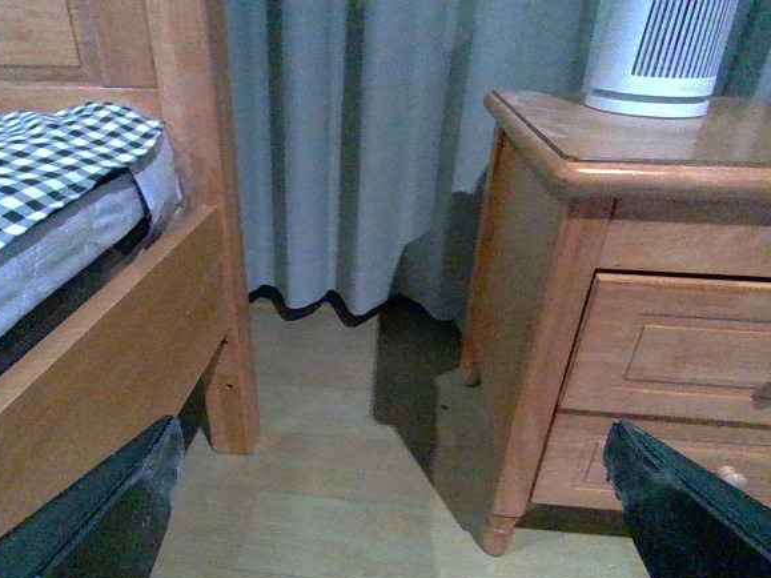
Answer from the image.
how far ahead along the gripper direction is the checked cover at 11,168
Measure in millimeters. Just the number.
288
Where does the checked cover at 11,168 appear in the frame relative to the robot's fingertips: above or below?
above
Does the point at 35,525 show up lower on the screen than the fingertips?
yes
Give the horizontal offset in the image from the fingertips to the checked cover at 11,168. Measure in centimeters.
left 24
